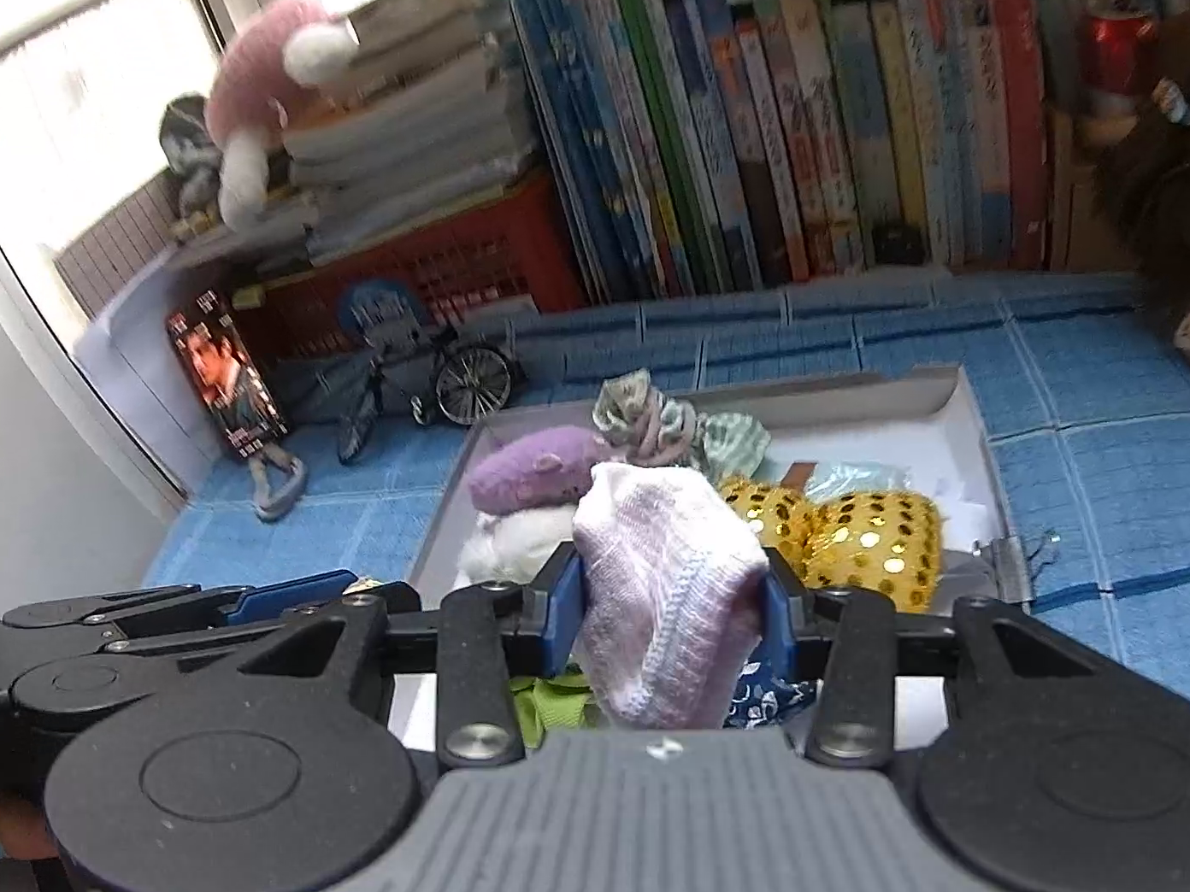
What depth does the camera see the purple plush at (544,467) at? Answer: around 296 mm
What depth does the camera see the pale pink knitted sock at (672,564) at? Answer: around 123 mm
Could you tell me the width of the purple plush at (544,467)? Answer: around 36 mm
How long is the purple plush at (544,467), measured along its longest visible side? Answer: around 73 mm
